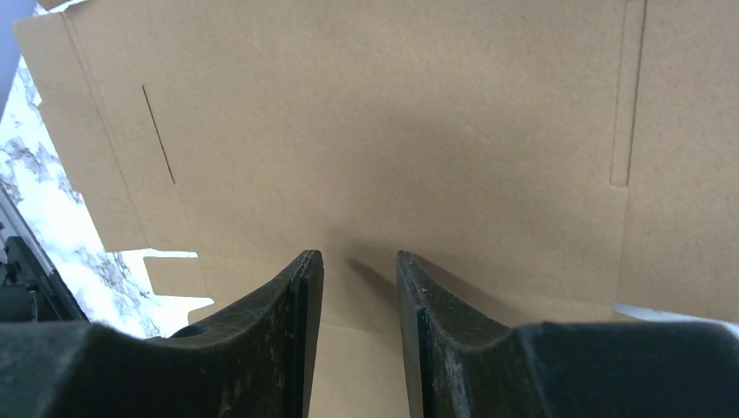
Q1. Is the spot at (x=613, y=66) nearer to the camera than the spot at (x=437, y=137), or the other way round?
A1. The spot at (x=613, y=66).

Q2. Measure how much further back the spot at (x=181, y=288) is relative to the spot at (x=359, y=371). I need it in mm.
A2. 31 mm.

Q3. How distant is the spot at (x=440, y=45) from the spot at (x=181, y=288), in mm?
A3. 194 mm.

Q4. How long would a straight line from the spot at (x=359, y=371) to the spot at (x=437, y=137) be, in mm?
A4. 124 mm.

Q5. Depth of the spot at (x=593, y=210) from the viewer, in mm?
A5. 127 mm.

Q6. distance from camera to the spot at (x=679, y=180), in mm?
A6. 114 mm.

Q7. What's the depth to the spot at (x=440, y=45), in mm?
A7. 129 mm.

